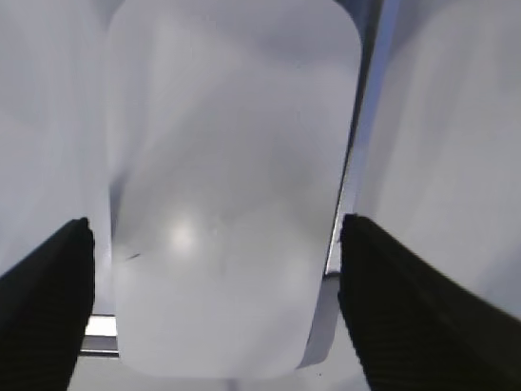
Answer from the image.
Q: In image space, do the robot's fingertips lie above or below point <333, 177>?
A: below
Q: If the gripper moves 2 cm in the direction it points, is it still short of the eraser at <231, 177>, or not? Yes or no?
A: no
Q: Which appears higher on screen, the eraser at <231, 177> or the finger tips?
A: the eraser at <231, 177>
